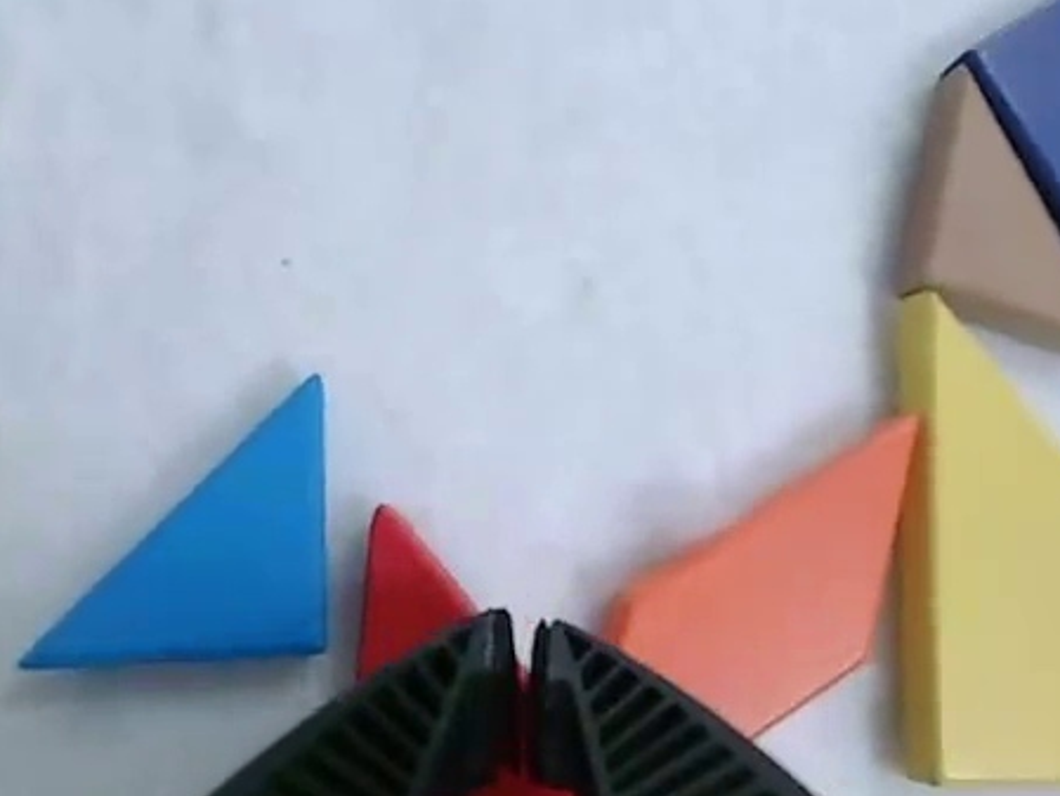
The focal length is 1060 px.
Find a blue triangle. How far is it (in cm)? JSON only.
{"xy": [225, 579], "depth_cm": 12.5}
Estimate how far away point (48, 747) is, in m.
0.130
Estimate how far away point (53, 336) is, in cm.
13.3
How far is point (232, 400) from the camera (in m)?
0.137
